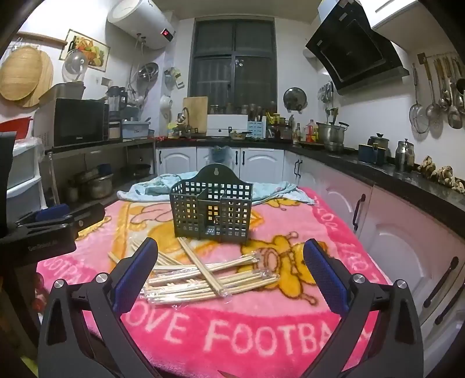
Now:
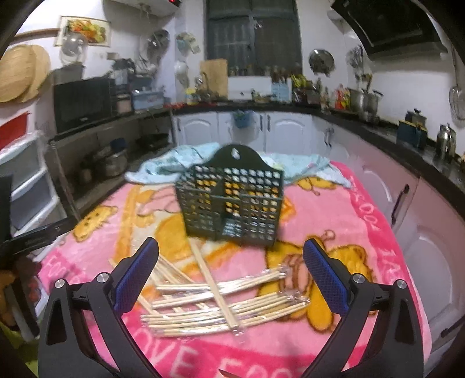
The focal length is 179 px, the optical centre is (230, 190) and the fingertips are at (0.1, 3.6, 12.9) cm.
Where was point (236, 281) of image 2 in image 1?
[218, 263]
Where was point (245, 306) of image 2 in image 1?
[227, 279]
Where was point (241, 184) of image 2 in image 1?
[220, 194]
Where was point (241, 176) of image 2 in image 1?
[220, 189]
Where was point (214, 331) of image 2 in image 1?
[203, 298]
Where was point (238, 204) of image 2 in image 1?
[218, 207]
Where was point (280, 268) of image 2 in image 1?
[252, 253]
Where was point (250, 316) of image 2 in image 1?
[232, 286]
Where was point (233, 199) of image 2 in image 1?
[214, 202]
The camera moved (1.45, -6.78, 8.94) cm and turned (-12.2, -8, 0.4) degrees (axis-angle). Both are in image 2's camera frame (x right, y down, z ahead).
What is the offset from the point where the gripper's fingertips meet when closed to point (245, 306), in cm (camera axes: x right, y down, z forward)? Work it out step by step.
Same point in image 1: (227, 279)
Lens distortion: too large to triangulate
Depth ≈ 20.1 cm
Right of the camera ≈ 1.9 cm
Down from the camera ≈ 15.4 cm
Offset = (right, down, depth) − fingertips = (1.9, 15.4, 20.1) − (0.1, 3.6, 12.9) = (1.8, 11.8, 7.2) cm
Between the fingers? no
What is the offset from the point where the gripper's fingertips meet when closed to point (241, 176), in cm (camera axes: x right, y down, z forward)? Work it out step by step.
Same point in image 1: (220, 189)
Lens distortion: small
Without the rotation = (220, 189) rotated by (12.2, 8, -0.4) degrees = (245, 150)
Shift in y = 150 − 176 = -26 px
Pixels from centre = 150 − 190 = -40 px
Depth = (focal length × move down − pixels from centre × move ahead) / shift = (179 × (-6.78) − (-40) × 8.94) / (-26) = (-1213.62 − (-357.6)) / (-26) = -856.02 / (-26) = 32.9 cm
Right of the camera = (x − centre x) × depth / focal length = (241 − 230) × 32.9 / 179 = 2.0 cm
Down from the camera = (y − centre y) × depth / focal length = (176 − 190) × 32.9 / 179 = -2.6 cm
Offset = (right, down, depth) − fingertips = (2.0, -2.6, 32.9) − (0.1, 3.6, 12.9) = (1.9, -6.2, 20.0) cm
Between the fingers? no
